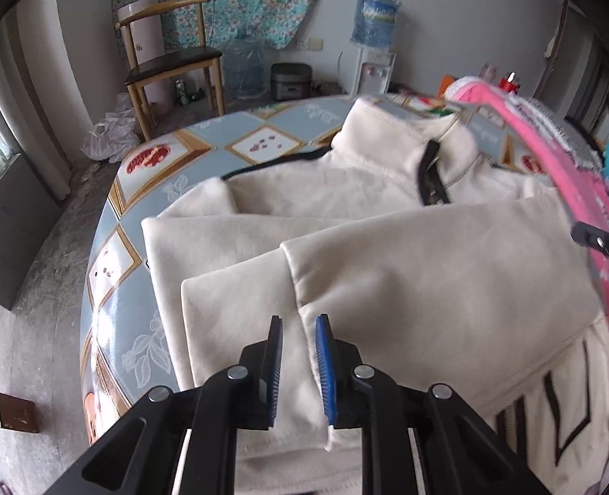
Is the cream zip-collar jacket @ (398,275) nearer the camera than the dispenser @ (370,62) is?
Yes.
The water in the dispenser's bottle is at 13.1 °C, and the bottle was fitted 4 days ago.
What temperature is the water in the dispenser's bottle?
The water in the dispenser's bottle is at 13.1 °C.
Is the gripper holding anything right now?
No, its two jaws are open with nothing gripped between them.
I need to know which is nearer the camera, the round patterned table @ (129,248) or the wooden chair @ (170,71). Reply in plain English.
The round patterned table is nearer.
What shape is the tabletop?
The tabletop has a rounded outline.
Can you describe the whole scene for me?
A cream garment with a zip collar lies on a patterned table, with a black gripper in front of it and something pink on the right. Behind the table are a wooden chair, a floral cloth and a water dispenser against a pale wall. The floor is grey and looks worn.
